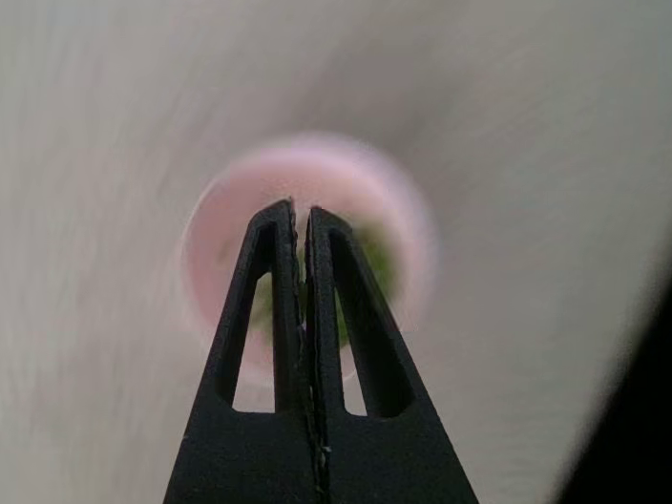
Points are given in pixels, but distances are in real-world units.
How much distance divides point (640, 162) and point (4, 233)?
36.7 centimetres

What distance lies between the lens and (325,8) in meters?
0.36

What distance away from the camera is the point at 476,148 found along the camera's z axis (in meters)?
0.38

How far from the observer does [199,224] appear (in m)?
0.34

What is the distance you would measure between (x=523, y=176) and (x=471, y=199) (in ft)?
0.11

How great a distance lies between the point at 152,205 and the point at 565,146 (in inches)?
9.47

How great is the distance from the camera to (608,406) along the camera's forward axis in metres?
0.37

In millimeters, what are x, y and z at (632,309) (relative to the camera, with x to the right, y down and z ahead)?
(165, 33, 383)

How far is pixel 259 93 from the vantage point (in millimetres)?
352

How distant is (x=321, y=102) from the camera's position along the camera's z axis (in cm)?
35.9

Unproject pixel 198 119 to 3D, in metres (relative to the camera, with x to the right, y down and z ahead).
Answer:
(-0.078, -0.075, 0.344)

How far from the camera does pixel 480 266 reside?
369mm

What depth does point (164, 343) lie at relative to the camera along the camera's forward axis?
13.00 inches

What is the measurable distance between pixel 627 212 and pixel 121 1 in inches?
12.43

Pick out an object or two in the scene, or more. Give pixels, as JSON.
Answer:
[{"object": "pink bowl", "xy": [306, 190]}]
